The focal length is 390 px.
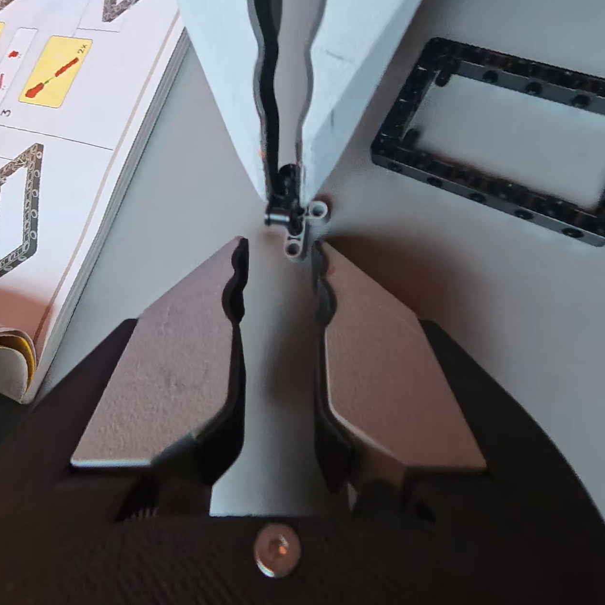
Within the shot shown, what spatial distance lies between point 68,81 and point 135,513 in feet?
0.707

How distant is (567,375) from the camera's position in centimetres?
13.3

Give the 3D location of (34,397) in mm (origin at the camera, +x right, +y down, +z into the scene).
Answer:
(-117, 40, 165)

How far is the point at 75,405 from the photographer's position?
2.83 inches

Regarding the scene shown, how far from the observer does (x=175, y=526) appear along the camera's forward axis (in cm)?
5.3

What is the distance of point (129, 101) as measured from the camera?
0.176 meters

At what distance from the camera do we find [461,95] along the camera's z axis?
0.506 ft

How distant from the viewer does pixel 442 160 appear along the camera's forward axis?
5.66 inches

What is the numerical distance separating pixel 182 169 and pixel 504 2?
0.153 m

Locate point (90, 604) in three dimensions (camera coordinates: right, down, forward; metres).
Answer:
(-0.025, 0.035, 0.046)

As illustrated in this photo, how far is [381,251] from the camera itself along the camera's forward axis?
15.0cm

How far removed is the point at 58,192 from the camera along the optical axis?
0.175m

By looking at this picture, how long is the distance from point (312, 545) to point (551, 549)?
3.4cm

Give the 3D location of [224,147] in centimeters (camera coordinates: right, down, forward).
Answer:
(-3.6, -7.1, 17.0)

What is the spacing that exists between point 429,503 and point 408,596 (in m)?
0.015

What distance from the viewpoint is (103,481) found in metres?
0.062
